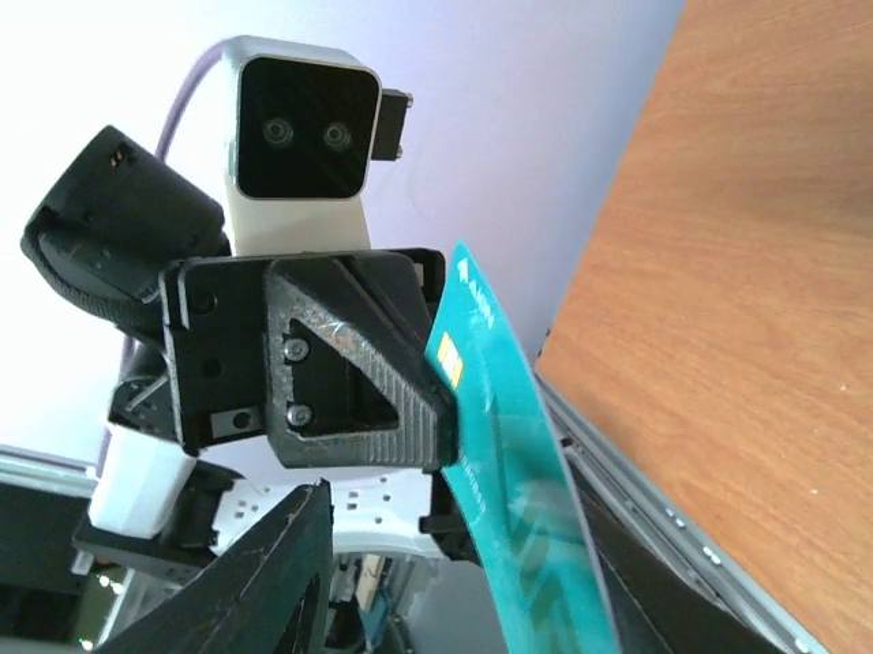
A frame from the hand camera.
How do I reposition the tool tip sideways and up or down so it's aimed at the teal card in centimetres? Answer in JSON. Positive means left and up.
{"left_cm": -1.4, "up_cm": 0.4}
